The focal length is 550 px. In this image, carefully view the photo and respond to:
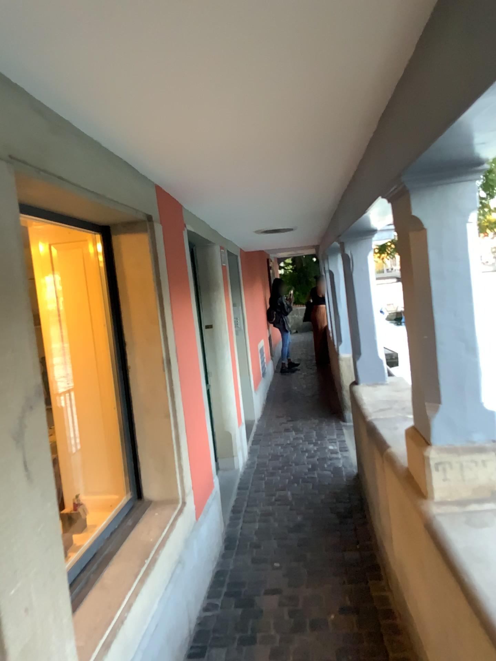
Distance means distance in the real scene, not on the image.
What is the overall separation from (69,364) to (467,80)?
2.27 metres

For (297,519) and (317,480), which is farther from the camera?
(317,480)

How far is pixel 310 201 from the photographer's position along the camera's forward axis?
11.7 ft

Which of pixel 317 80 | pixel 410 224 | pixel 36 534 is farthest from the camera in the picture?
pixel 410 224

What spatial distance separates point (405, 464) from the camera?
84.1 inches

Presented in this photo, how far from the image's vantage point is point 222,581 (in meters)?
2.86

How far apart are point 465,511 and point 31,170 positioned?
1.66 metres

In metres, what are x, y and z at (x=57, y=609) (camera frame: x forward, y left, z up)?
(1.34, 0.47, -0.70)

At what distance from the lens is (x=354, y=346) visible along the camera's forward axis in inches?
173

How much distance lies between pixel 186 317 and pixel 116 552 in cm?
131

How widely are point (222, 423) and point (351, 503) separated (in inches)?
50.4

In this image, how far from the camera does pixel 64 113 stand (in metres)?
1.65

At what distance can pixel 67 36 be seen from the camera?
1.22 meters

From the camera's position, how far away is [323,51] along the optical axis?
1.43 m

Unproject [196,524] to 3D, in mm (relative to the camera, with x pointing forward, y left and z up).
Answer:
(2793, 258, -1026)

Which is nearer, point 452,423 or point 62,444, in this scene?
point 452,423

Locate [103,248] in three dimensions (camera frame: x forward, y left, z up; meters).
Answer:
(2.61, 0.68, 0.36)

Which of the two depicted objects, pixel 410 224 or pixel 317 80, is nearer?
pixel 317 80

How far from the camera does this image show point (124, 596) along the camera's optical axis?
6.07 feet

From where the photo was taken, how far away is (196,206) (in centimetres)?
347

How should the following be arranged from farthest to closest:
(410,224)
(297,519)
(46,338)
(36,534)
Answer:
(297,519) → (46,338) → (410,224) → (36,534)

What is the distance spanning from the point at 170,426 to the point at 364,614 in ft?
4.04

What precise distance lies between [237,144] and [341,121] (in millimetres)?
414
